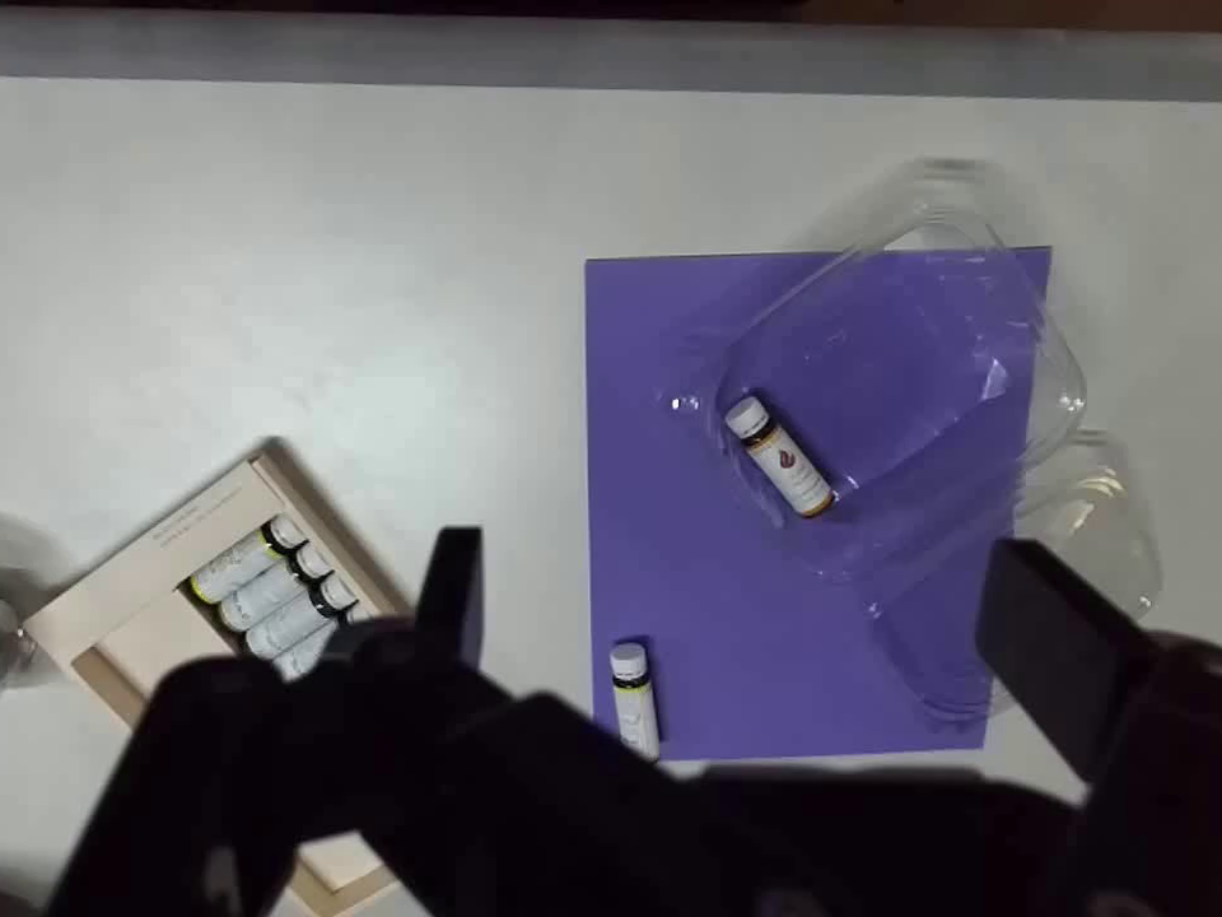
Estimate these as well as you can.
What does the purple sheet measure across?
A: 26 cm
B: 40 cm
A

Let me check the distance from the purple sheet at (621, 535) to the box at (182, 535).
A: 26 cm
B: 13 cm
A

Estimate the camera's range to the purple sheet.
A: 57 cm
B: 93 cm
A

